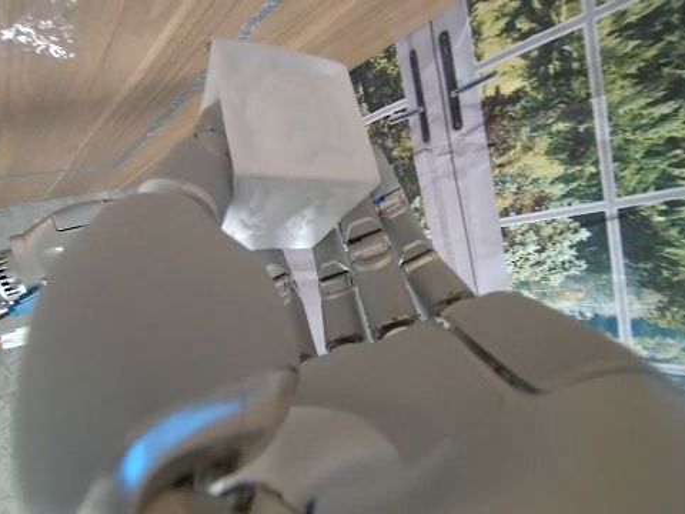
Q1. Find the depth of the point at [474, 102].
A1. About 473 millimetres from the camera.

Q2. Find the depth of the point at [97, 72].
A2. About 292 millimetres from the camera.

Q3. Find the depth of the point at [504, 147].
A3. About 469 millimetres from the camera.

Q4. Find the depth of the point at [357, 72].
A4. About 550 millimetres from the camera.

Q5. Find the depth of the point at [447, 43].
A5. About 472 millimetres from the camera.

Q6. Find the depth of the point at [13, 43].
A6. About 218 millimetres from the camera.

